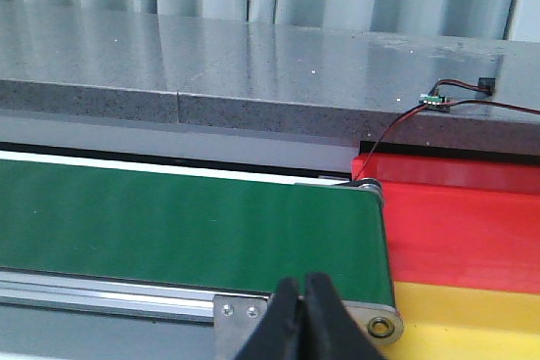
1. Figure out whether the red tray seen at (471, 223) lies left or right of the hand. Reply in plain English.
The answer is right.
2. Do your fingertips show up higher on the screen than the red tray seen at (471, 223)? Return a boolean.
False.
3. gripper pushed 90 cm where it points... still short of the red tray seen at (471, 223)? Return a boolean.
False
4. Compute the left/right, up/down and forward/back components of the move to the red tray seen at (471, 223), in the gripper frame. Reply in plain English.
You'd move 17.7 cm to the right, 15.1 cm down and 37.1 cm forward.
